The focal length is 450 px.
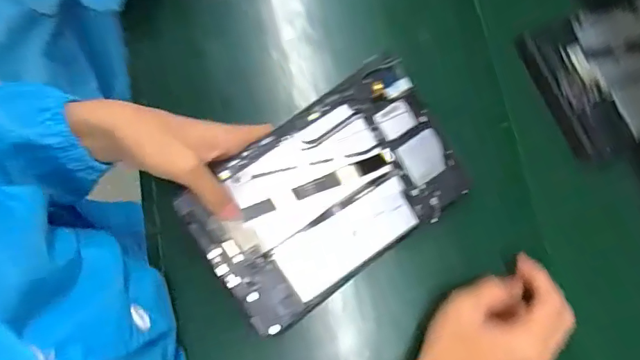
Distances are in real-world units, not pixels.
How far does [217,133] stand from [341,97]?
11.7 cm

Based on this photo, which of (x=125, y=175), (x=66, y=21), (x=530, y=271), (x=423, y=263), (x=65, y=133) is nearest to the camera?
(x=65, y=133)

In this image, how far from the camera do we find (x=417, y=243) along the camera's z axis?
0.43 metres

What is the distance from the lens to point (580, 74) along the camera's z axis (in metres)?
0.47

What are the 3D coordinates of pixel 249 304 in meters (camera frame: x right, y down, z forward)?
(-0.062, 0.111, 0.398)

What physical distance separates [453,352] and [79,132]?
14.11 inches

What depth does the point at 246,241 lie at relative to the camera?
398 mm

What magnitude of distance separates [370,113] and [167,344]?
26.2 cm

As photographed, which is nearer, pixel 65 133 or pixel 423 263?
pixel 65 133

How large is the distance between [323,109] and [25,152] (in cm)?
24.7

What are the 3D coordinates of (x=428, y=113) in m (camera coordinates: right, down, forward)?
(0.104, -0.064, 0.431)

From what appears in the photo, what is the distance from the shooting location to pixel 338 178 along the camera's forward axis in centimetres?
41.3

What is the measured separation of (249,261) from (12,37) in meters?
0.44

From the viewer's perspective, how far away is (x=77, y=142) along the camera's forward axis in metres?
0.36

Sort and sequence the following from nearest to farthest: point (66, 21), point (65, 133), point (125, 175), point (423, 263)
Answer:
point (65, 133) → point (423, 263) → point (66, 21) → point (125, 175)

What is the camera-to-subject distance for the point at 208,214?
15.22 inches

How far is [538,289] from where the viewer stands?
0.38 metres

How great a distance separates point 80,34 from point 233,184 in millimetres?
337

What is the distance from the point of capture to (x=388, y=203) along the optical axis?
423 mm

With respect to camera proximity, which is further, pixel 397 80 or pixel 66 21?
pixel 66 21

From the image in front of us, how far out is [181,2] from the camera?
51.1cm

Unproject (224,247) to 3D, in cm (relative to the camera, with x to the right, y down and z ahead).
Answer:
(-8.4, 5.9, 39.2)

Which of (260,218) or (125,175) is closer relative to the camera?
(260,218)
